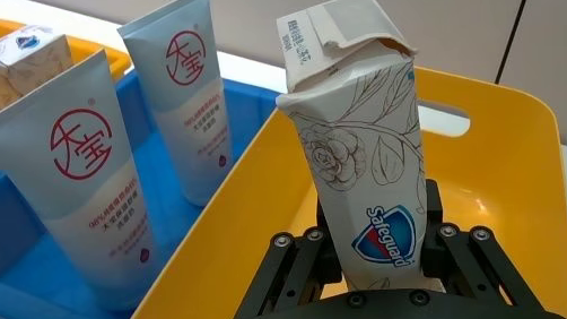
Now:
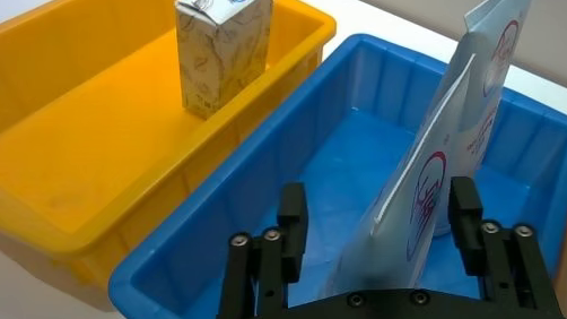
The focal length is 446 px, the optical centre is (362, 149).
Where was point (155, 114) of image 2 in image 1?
out of view
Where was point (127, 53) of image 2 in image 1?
out of view
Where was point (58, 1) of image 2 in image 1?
out of view
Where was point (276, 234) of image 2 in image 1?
on the gripper
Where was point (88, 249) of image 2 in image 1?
out of view
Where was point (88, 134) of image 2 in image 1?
out of view
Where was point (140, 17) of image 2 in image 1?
out of view
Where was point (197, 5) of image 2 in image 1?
out of view
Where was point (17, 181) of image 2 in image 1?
out of view
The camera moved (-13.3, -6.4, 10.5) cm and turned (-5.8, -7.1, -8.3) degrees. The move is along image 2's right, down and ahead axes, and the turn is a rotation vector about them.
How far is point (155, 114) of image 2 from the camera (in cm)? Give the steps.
In image 1: out of view, so can't triangulate
Estimated depth ~ 33.5 cm
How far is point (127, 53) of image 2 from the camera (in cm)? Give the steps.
In image 1: out of view, so can't triangulate
Estimated depth ~ 37.1 cm
